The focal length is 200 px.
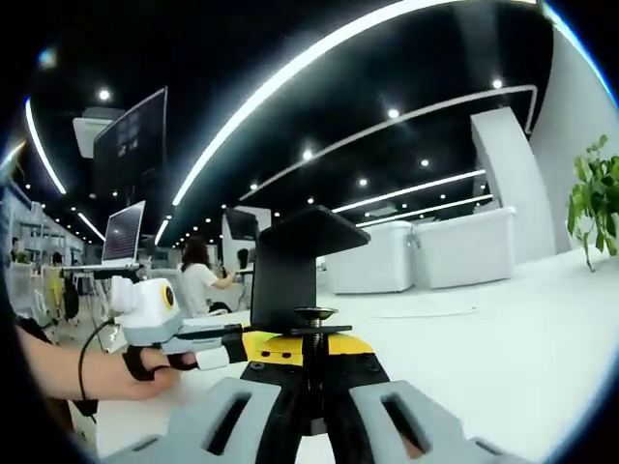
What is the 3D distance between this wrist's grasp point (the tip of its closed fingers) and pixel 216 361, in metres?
0.13

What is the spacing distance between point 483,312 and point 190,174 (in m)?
3.81

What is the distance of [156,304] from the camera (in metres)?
0.14

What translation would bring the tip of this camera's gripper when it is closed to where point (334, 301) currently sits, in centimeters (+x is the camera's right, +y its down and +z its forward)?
(4.9, 22.2, 66.7)

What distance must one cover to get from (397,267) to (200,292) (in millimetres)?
1472

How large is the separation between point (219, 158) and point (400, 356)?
12.633 feet

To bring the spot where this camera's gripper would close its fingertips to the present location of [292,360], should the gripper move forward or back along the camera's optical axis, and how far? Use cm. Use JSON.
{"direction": "back", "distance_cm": 5.6}

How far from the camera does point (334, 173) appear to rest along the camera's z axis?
4298 millimetres

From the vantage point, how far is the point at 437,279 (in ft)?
2.09

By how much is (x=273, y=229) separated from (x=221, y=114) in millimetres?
2915

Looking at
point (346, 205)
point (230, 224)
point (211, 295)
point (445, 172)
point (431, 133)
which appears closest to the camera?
point (211, 295)

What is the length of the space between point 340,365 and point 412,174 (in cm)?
502.5

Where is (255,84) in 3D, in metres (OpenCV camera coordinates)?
(-0.752, -1.760, 1.868)

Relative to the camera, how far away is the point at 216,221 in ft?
16.19

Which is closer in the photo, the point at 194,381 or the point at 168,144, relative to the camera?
the point at 194,381

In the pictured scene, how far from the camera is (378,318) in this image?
0.46 metres

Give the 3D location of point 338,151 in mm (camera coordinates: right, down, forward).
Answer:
(349, -1514, 3578)

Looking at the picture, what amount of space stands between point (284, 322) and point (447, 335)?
30.5cm

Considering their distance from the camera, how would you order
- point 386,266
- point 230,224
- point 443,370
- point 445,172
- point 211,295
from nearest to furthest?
1. point 443,370
2. point 386,266
3. point 211,295
4. point 230,224
5. point 445,172

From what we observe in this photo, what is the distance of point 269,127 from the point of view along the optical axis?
2.74 m

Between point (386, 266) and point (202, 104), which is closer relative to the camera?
point (386, 266)

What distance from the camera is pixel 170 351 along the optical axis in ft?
0.42

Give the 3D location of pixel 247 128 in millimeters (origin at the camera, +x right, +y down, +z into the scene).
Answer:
(-1096, -1592, 2676)

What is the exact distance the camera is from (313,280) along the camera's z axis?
0.14m

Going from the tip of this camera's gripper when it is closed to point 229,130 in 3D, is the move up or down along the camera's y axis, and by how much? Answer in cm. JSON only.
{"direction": "up", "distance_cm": 130.8}

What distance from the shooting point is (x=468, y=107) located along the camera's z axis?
2118mm

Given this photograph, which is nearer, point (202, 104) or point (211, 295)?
point (211, 295)
